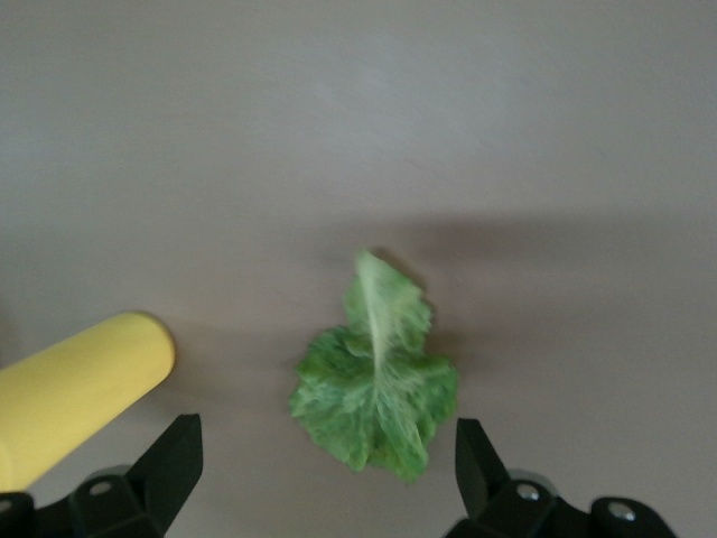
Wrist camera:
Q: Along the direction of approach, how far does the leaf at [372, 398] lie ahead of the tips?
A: Close to 13.9 cm.
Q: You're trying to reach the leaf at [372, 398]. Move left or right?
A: For the leaf at [372, 398], it's right.
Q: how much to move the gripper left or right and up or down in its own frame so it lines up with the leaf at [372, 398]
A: The gripper should go 2.0 cm to the right and 4.7 cm down.
